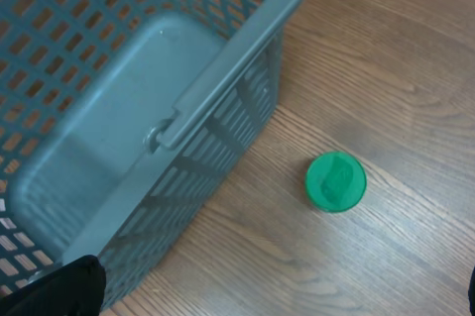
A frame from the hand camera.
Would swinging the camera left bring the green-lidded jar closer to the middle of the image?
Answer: no
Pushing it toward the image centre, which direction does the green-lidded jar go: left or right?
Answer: left
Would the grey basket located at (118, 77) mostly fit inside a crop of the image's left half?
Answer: yes
